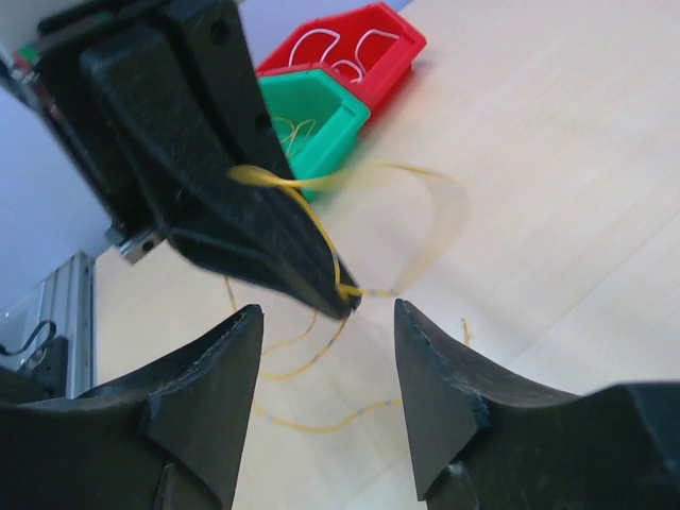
[request] Please find the distance between the red bin seen at [367, 47] and the gripper's fingertips. A rough figure will do. Tell me briefly.
[reply] About 42cm from the red bin seen at [367, 47].
